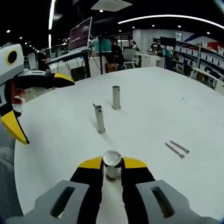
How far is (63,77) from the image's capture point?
17.4 centimetres

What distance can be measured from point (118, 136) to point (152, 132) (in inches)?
2.99

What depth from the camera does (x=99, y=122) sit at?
0.626ft

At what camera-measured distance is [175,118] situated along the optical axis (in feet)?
0.77

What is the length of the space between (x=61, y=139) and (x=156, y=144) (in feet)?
0.66

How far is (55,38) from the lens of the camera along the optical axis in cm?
323.0

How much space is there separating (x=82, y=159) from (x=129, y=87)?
0.34 meters

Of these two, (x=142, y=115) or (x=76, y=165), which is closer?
(x=76, y=165)

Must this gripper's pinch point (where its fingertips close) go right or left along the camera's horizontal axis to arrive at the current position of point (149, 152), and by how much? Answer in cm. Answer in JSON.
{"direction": "right", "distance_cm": 7.1}

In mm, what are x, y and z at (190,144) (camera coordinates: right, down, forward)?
(177, 70, 162)

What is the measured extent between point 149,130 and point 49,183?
0.23 meters

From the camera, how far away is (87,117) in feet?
0.83

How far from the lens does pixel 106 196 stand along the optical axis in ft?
0.34

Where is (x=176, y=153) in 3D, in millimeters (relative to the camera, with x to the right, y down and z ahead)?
(128, 80, 151)

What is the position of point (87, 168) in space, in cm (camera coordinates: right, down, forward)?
(-2.2, 5.3, 8.0)

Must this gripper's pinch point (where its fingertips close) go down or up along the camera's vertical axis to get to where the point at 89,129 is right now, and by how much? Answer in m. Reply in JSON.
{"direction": "up", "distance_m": 0.025}

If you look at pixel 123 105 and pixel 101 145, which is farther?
pixel 123 105

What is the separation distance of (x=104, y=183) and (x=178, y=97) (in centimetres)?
39.8

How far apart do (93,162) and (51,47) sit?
546.0 centimetres

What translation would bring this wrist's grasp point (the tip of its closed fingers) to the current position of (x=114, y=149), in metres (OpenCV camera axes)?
(0.007, 0.005, 0.049)

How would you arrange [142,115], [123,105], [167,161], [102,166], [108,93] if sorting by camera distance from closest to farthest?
[102,166] → [167,161] → [142,115] → [123,105] → [108,93]

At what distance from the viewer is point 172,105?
28.8 cm

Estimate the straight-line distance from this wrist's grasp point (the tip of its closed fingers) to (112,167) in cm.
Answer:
3.1

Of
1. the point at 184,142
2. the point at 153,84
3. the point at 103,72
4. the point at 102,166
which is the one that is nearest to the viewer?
the point at 102,166

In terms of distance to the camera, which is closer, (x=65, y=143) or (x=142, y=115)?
(x=65, y=143)

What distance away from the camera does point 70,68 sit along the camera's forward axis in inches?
67.58

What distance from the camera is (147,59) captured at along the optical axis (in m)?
2.93
